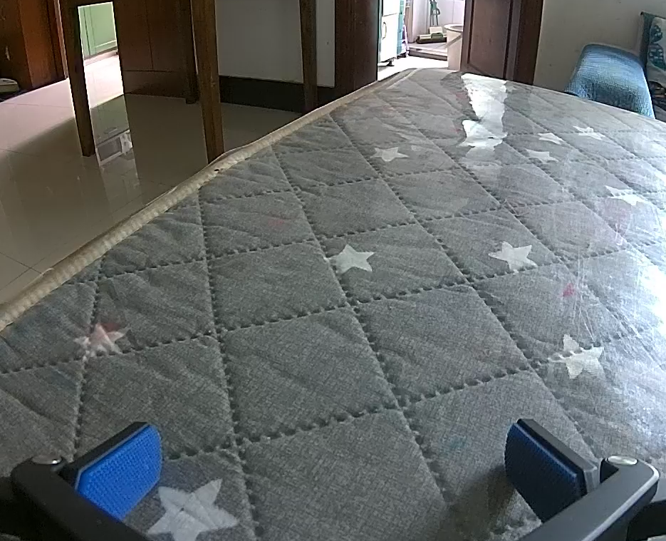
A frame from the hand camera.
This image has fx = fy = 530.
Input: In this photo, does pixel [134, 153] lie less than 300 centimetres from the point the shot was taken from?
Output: Yes.
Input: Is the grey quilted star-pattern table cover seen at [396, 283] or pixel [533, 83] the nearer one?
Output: grey quilted star-pattern table cover seen at [396, 283]
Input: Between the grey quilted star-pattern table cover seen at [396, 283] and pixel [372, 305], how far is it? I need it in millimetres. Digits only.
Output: 20
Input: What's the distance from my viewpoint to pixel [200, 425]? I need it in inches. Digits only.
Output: 6.8
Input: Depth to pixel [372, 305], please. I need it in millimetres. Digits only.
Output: 227
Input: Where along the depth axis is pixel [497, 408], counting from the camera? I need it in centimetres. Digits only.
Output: 17.8
